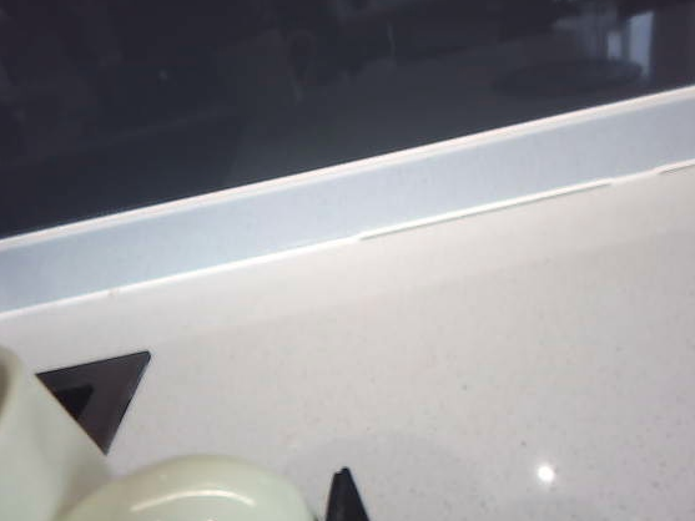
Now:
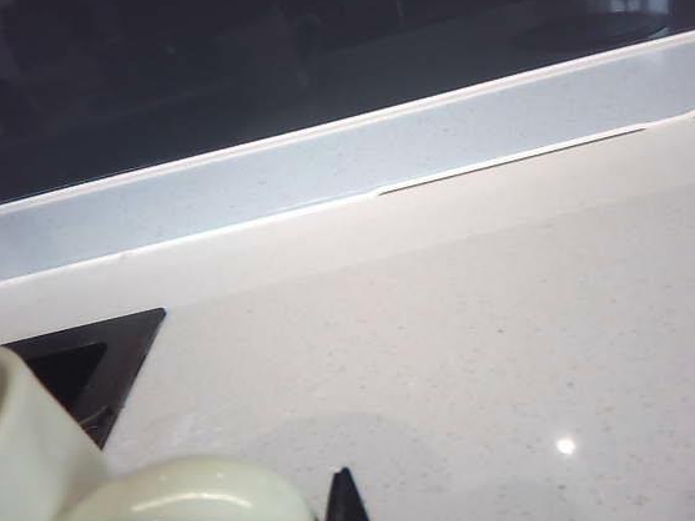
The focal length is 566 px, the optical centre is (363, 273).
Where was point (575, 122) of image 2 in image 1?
[547, 176]
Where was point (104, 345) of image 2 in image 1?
[90, 387]
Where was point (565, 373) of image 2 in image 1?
[526, 428]
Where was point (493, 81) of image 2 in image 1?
[470, 136]
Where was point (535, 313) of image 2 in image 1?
[501, 367]
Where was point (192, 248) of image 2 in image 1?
[179, 287]
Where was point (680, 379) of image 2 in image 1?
[629, 437]
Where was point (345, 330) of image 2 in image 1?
[323, 378]
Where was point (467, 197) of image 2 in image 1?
[444, 245]
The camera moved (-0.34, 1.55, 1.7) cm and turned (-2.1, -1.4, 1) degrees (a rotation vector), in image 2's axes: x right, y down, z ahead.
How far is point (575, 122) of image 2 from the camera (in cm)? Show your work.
Same point in image 1: (547, 176)
Lens distortion: small
With the camera's turn undone = (547, 176) rotated by (2.1, 1.4, -1) degrees = (562, 150)
Parallax in y = 150 - 122 = 28 px
Pixels from centre = 150 - 273 = -123 px
Depth = (focal length * move down - pixels from centre * move ahead) / parallax = (566 * 1.55 - (-123) * 1.7) / 28 = (877.3 - (-209.1)) / 28 = 1086.4 / 28 = 38.8 cm
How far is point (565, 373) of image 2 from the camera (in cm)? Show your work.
Same point in image 1: (526, 428)
Lens distortion: small
With the camera's turn undone = (526, 428) rotated by (2.1, 1.4, -1) degrees = (542, 404)
Parallax in y = 404 - 373 = 31 px
Pixels from centre = 404 - 273 = 131 px
Depth = (focal length * move down - pixels from centre * move ahead) / parallax = (566 * 1.55 - 131 * 1.7) / 31 = (877.3 - 222.7) / 31 = 654.6 / 31 = 21.1 cm
